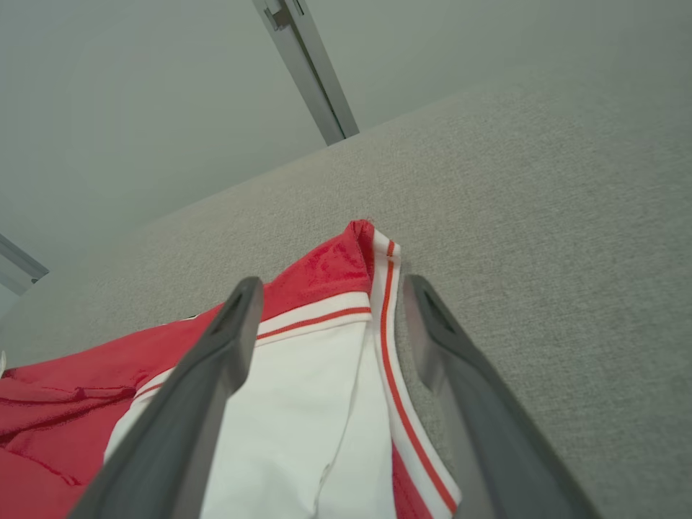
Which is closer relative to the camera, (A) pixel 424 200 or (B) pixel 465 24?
(A) pixel 424 200

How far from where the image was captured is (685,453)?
127 mm

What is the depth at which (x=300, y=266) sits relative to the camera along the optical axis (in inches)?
8.74

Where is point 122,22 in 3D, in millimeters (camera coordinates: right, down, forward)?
(-391, -416, 579)

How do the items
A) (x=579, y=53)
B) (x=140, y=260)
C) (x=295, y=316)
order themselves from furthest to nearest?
1. (x=140, y=260)
2. (x=579, y=53)
3. (x=295, y=316)

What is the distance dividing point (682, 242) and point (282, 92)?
0.641 m

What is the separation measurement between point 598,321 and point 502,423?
0.131 m

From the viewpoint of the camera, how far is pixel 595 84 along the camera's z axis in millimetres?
289

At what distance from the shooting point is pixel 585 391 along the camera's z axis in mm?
150

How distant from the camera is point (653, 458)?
0.426ft

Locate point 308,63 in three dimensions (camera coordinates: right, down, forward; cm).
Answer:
(-6.8, -35.3, 63.2)

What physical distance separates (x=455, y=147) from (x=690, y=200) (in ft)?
0.508

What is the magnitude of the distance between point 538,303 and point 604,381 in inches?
1.70

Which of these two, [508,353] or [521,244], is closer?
[508,353]

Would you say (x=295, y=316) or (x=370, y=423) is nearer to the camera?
(x=370, y=423)

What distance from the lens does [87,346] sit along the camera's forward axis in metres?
0.324

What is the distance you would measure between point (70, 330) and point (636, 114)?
539 millimetres

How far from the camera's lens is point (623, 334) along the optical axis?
15.8 cm

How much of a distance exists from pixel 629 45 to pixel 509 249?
259 millimetres

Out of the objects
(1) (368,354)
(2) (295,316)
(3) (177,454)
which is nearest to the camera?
(3) (177,454)

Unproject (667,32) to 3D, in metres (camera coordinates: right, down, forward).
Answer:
(0.277, -0.195, 0.309)

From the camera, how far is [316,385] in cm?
18.6

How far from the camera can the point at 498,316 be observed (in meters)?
0.185
